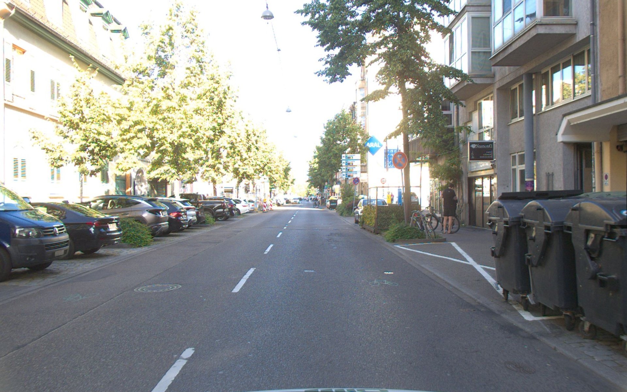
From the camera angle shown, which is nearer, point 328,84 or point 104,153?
point 104,153

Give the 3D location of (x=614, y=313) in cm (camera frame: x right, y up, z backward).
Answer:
(286, -111, -509)

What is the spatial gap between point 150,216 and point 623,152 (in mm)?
14917

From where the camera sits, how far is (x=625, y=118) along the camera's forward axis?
1171cm

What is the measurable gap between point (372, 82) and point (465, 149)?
978cm

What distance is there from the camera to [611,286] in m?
5.03

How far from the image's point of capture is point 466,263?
39.0 ft

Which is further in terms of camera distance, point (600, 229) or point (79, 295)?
point (79, 295)

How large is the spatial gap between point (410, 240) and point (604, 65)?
24.4ft

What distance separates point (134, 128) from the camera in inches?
1112

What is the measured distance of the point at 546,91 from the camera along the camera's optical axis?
18333 mm

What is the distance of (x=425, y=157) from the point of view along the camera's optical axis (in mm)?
26117

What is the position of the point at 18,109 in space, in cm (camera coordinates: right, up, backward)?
(-1269, 335, -2225)

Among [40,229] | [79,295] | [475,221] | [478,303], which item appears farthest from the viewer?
[475,221]

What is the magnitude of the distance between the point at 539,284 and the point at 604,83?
29.1ft

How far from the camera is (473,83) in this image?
21155 millimetres

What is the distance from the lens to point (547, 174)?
17.8 meters

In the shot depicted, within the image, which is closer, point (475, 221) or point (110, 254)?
point (110, 254)

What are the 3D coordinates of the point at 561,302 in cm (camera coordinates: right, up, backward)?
(278, -119, -602)

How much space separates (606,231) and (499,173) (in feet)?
54.3

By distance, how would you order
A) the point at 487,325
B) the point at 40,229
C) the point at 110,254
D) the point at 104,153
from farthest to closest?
the point at 104,153
the point at 110,254
the point at 40,229
the point at 487,325

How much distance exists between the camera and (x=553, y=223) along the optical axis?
600cm

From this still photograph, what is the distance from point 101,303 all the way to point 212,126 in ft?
71.7
